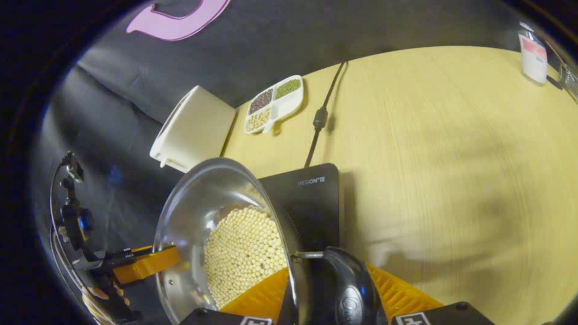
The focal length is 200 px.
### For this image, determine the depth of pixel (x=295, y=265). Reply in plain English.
I'd say 4.4 inches.

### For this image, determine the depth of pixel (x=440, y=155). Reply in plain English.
I'd say 7.3 inches.

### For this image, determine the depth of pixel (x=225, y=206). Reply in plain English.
I'd say 10.3 inches.

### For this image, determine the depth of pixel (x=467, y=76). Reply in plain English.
I'd say 7.9 inches.

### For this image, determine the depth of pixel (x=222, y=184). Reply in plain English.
I'd say 9.6 inches.

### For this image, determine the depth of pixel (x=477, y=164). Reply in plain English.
I'd say 5.8 inches.

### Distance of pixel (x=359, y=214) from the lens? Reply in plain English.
Depth: 8.4 inches.

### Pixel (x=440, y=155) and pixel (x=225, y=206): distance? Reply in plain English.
About 11.6 inches.

